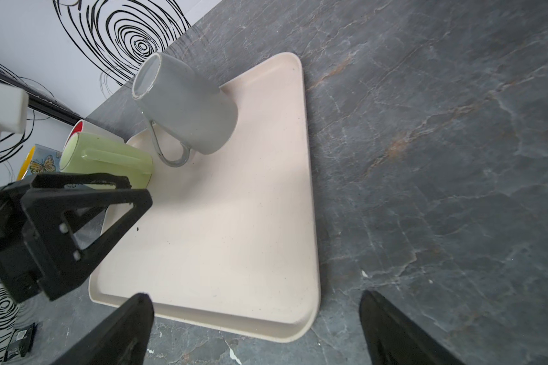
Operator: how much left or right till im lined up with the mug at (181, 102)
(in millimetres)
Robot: 80 mm left
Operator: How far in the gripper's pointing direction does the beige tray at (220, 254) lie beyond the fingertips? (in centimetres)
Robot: 11.2 cm
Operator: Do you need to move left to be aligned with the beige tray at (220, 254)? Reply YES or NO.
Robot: YES
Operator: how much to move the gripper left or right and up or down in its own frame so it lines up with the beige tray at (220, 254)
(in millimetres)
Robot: 40 mm left and 84 mm down
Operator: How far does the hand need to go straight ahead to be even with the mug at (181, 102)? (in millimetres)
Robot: 174 mm
